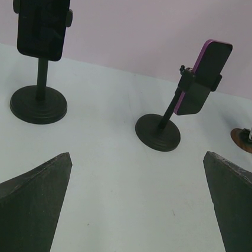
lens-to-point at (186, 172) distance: 19.2in.
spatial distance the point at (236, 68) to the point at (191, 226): 22.8in.
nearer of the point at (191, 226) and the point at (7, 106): The point at (191, 226).
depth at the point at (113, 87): 25.0in.
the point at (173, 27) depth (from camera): 25.2in.
